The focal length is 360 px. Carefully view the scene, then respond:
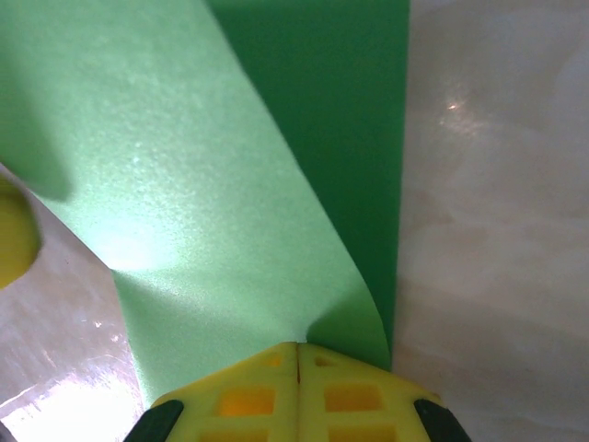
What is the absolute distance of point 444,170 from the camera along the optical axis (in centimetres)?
6.2

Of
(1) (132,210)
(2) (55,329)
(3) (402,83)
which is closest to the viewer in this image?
(3) (402,83)

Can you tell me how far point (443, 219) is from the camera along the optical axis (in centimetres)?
6.4

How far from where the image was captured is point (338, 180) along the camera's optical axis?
2.75 inches

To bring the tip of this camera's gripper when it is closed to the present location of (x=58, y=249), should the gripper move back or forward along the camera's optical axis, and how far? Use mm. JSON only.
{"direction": "forward", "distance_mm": 53}

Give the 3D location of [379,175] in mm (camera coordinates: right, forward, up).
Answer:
(16, 66, 9)

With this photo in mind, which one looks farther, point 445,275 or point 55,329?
point 55,329

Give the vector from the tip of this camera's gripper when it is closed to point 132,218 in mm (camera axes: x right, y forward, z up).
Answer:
(-47, 10, 37)

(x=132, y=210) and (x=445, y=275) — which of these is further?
(x=132, y=210)

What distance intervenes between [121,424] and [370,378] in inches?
5.88

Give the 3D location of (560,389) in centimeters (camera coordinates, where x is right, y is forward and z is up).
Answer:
(4.7, 6.3, -2.9)

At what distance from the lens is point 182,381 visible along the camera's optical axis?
0.12 meters

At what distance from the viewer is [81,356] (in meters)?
0.17

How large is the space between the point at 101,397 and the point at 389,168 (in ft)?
0.58

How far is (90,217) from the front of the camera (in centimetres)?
11.5

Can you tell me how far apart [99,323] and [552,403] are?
151 mm

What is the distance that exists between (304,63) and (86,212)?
87 millimetres

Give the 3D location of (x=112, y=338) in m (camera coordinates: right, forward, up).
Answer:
(-0.073, 0.145, -0.046)

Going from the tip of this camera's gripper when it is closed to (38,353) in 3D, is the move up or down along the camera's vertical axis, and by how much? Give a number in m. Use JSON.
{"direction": "down", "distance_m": 0.035}

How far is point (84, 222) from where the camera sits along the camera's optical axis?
119 millimetres

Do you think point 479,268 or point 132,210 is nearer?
point 479,268

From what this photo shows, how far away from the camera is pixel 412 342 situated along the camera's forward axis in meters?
0.07

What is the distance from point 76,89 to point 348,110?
0.234ft

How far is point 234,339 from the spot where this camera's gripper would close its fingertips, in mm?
20

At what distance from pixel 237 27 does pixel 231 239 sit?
46mm

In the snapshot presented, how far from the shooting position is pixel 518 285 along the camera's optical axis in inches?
2.41

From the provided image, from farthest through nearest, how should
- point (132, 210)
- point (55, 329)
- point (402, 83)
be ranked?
point (55, 329) → point (132, 210) → point (402, 83)
